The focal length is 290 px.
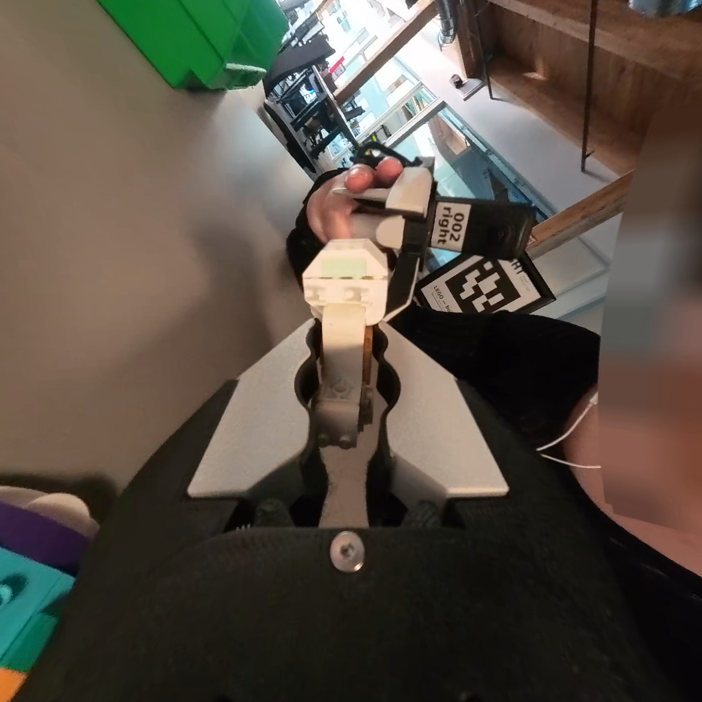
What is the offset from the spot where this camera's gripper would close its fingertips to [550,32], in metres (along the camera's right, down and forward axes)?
(2.542, -4.046, 3.602)

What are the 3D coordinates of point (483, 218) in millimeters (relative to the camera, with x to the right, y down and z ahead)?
(112, -112, 249)

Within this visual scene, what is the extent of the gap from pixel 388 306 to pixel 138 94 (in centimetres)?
23.5

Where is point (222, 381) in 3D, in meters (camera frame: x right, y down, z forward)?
(-0.067, 0.016, 0.153)

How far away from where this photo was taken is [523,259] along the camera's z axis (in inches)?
31.75

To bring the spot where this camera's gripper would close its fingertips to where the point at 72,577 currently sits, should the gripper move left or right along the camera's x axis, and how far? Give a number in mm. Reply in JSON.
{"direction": "left", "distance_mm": 67}

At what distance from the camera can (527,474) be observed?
0.067m

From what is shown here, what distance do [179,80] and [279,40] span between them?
20.3 centimetres

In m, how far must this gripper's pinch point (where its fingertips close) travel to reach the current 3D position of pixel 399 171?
0.130

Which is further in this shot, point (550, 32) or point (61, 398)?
point (550, 32)

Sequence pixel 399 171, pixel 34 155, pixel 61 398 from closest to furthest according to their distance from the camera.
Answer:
pixel 61 398 < pixel 34 155 < pixel 399 171

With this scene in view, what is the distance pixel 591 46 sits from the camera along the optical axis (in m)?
2.600

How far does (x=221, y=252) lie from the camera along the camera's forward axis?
0.204 meters

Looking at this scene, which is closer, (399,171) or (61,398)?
(61,398)

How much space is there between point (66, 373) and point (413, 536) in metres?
0.119

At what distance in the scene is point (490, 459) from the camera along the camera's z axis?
0.230 ft

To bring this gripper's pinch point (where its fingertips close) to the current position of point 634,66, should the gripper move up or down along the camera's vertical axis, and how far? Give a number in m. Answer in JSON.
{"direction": "up", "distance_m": 2.869}

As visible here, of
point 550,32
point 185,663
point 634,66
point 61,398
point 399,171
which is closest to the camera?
point 185,663

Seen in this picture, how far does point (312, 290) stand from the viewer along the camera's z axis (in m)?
0.109

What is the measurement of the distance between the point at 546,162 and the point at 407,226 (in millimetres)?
5213

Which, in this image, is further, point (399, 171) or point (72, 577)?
point (399, 171)

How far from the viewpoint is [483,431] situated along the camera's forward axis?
77 mm

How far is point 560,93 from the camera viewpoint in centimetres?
411.3

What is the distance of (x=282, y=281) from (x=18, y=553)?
22.2 centimetres

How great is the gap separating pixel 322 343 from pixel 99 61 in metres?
0.248

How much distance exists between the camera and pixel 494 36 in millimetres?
4834

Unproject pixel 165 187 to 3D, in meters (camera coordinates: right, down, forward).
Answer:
(-0.118, -0.104, 0.188)
